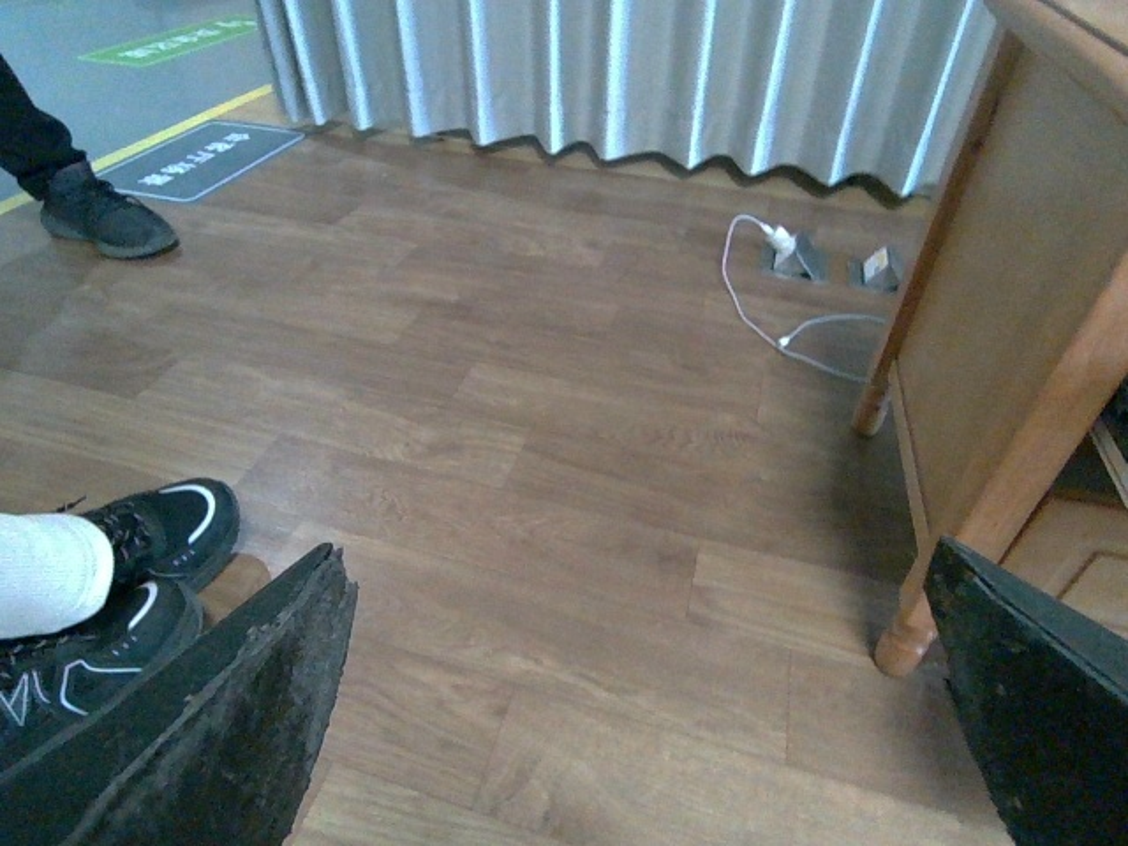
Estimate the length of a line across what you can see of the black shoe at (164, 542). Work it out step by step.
Physical span ≈ 12.2 cm
Endpoints: (114, 556), (239, 522)
Apparent span = √((239 − 114)² + (556 − 522)²) = 130 px
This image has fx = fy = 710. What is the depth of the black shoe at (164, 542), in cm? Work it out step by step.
Distance = focal length × physical span / apparent span = 710 × 12.2 / 130 = 66.6 cm
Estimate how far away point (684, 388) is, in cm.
101.5
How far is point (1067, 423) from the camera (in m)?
0.436
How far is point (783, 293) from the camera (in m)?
1.234
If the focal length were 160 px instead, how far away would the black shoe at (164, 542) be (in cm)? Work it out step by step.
Distance = focal length × physical span / apparent span = 160 × 12.2 / 130 = 15.0 cm
